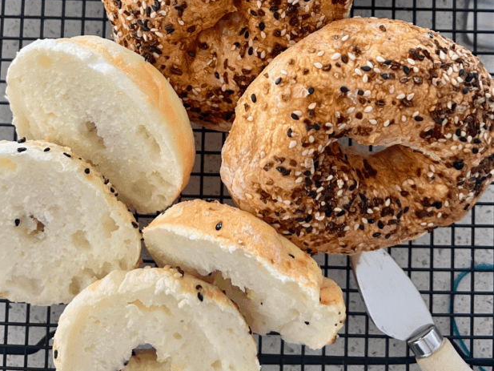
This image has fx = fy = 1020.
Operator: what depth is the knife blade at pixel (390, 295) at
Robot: approx. 0.443 metres
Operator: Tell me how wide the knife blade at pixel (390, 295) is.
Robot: approx. 0.023 metres
